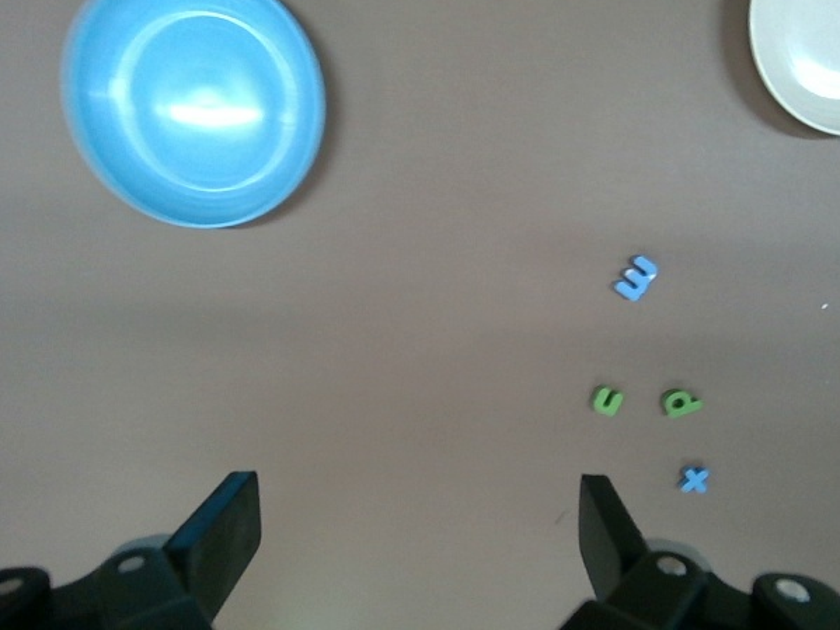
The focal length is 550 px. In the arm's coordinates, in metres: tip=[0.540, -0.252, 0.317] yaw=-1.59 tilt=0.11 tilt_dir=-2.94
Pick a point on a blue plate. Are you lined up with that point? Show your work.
Blue plate: pixel (194, 91)
Spot straight below the gripper: (432, 297)
Offset right in the picture ~ -0.189 m
Offset up in the picture ~ 0.177 m
Picture right, in the arm's axes = (cos(yaw), sin(yaw)) = (cos(-1.59), sin(-1.59)) = (-0.019, -1.000)
Picture up, in the arm's axes = (-sin(yaw), cos(yaw)) = (1.000, -0.019)
Move = offset right * picture right + offset up * picture up = -0.189 * (-0.019, -1.000) + 0.177 * (1.000, -0.019) = (0.181, 0.186) m
New position = tip + move = (0.540, -0.252) + (0.181, 0.186) = (0.721, -0.066) m
Distance to move = sqrt(0.181**2 + 0.186**2) = 0.260 m
Lined up (within 0.02 m)? 0.260 >= 0.02, so no
